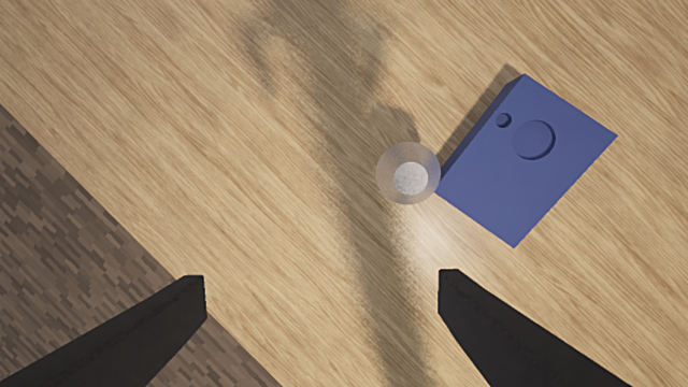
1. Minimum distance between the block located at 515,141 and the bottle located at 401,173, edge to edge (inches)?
0.4
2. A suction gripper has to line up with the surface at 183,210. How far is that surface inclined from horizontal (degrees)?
0
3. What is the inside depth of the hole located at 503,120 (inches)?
0.4
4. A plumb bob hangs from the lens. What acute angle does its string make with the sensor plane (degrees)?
77
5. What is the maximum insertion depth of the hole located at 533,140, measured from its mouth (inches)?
0.3
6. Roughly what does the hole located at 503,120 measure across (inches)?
0.7
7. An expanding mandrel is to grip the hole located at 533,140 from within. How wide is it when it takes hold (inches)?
1.9
